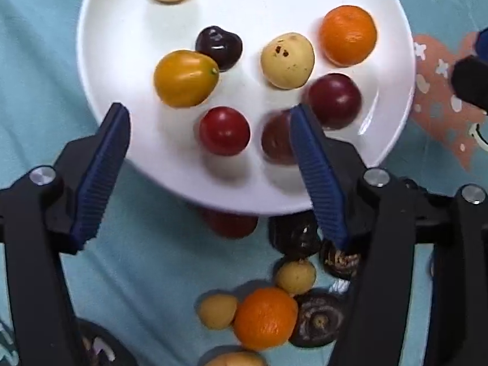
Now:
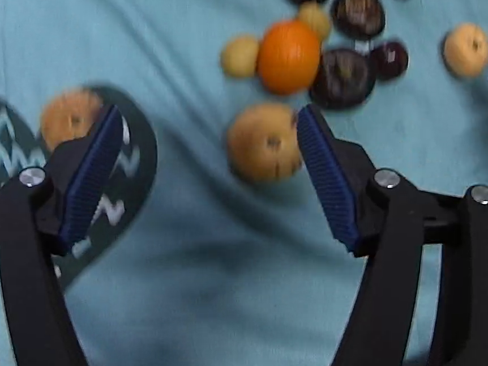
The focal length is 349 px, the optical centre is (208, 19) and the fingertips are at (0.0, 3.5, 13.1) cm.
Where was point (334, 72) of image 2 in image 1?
[309, 323]
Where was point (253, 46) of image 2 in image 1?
[229, 309]
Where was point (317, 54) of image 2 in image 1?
[295, 316]
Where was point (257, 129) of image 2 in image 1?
out of view
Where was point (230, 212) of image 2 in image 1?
out of view
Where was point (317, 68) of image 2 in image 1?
[292, 329]
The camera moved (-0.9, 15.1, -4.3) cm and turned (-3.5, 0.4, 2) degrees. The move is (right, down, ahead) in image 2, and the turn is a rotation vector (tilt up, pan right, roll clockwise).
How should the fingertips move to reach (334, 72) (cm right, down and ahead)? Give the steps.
Match in image 1: (309, 323)
Lens distortion: too large to triangulate
Depth ≈ 20.7 cm
Right of the camera ≈ 7.9 cm
Down from the camera ≈ 3.3 cm
From the fingertips = (right, down, depth) - fingertips = (7.9, 3.3, 20.7) - (0.0, 3.5, 13.1) = (7.9, -0.2, 7.6) cm
Between the fingers? no
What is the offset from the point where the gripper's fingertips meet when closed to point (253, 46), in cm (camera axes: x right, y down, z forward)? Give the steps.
Match in image 1: (229, 309)
Lens distortion: too large to triangulate
Depth ≈ 21.0 cm
Right of the camera = (x - centre x) * depth / focal length = (253 - 208) * 21.0 / 349 = 2.7 cm
Down from the camera = (y - centre y) * depth / focal length = (46 - 19) * 21.0 / 349 = 1.6 cm
From the fingertips = (right, down, depth) - fingertips = (2.7, 1.6, 21.0) - (0.0, 3.5, 13.1) = (2.7, -1.9, 7.9) cm
Between the fingers? no
